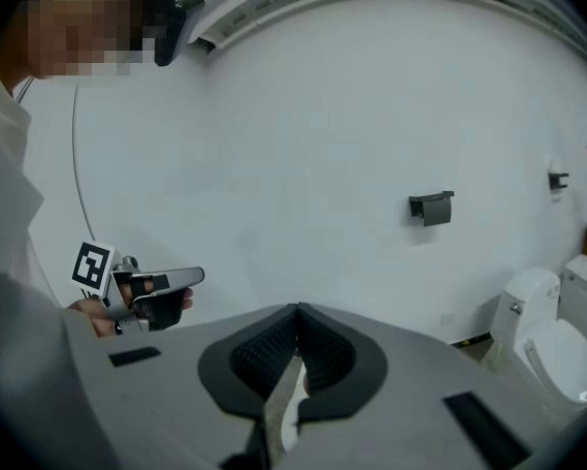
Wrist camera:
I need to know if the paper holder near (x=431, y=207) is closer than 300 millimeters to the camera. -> No.
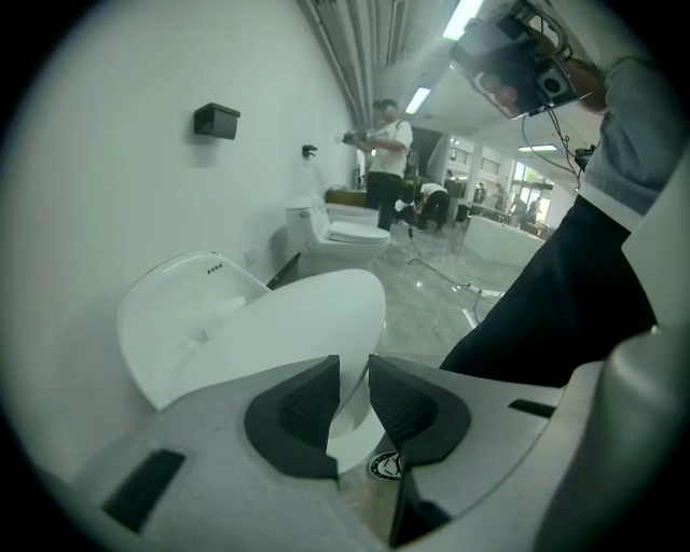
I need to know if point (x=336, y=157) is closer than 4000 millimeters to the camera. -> Yes.
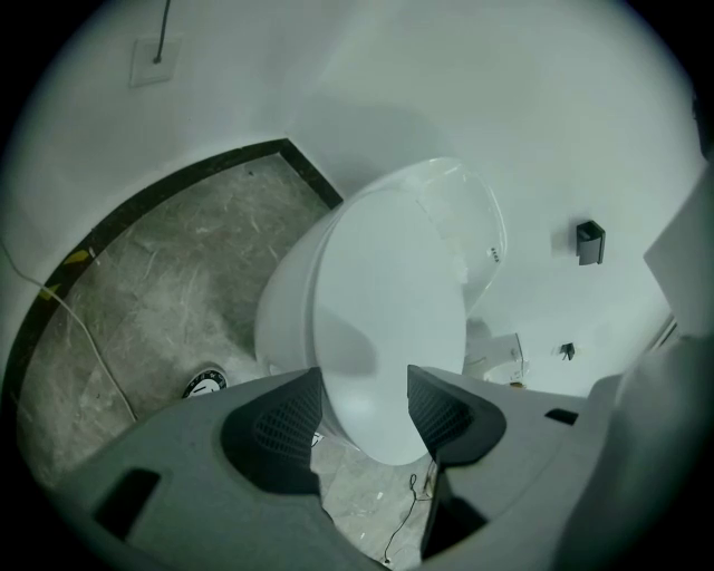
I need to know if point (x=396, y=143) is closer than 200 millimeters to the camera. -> No.
